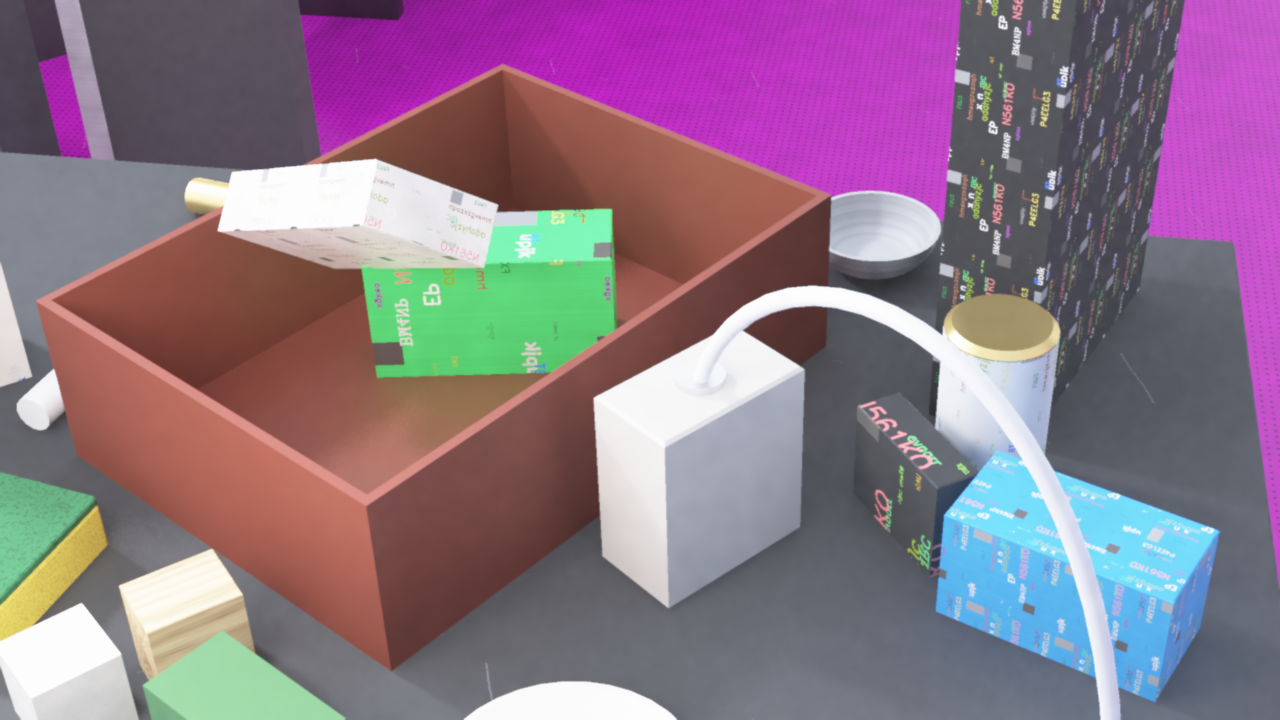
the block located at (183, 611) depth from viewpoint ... 971 mm.
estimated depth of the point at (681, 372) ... 1022 mm.
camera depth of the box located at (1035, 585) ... 986 mm.
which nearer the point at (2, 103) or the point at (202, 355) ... The point at (202, 355).
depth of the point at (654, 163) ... 1276 mm.
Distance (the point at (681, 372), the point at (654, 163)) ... 293 mm.
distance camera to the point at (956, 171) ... 1079 mm.
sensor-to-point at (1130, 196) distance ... 1200 mm.
